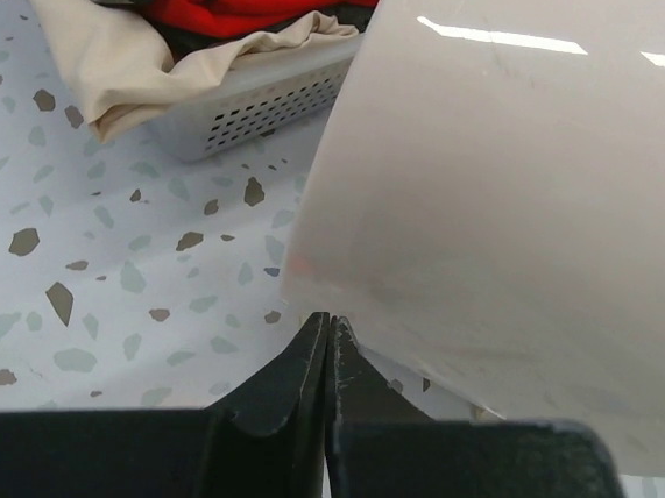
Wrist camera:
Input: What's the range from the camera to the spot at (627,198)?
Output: Roughly 0.099 metres.
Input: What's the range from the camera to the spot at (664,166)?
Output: Roughly 0.094 metres.
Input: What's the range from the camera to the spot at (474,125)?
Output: Roughly 0.104 metres.
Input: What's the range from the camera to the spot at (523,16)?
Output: Roughly 0.095 metres.
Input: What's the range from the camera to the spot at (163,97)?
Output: Roughly 0.194 metres.
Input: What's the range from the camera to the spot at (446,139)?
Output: Roughly 0.108 metres.
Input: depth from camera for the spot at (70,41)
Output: Roughly 0.198 metres.
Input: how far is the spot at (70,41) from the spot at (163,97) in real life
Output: Roughly 0.047 metres.
